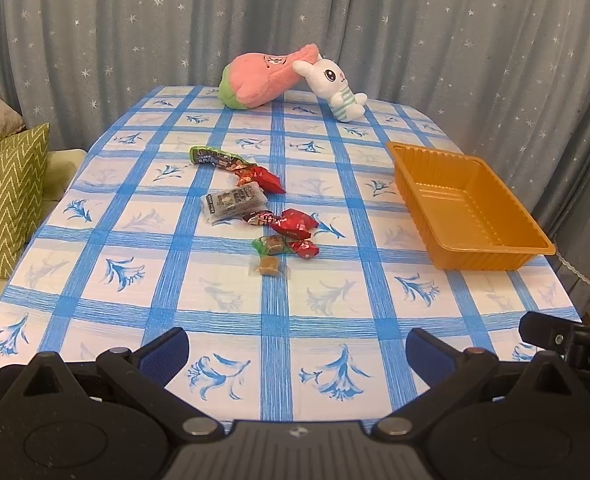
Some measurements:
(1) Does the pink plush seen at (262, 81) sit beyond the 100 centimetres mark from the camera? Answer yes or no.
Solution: No
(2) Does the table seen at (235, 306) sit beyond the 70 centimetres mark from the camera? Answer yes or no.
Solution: No
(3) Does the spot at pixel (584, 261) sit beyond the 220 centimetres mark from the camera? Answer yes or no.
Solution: No
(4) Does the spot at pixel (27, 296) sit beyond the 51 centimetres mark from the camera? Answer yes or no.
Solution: No
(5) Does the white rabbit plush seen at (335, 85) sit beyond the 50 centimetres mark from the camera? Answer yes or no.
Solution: Yes
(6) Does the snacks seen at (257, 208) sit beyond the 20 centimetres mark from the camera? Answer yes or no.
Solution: Yes
